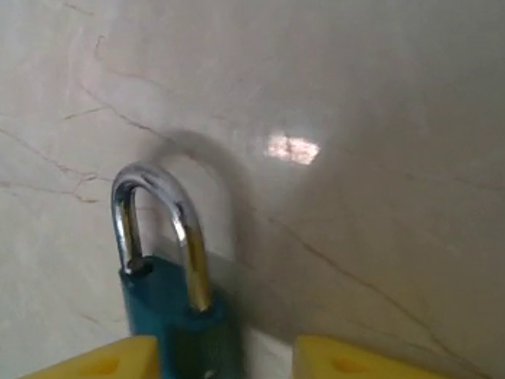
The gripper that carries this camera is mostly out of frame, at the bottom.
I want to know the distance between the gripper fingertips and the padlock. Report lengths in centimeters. 1.3 cm.
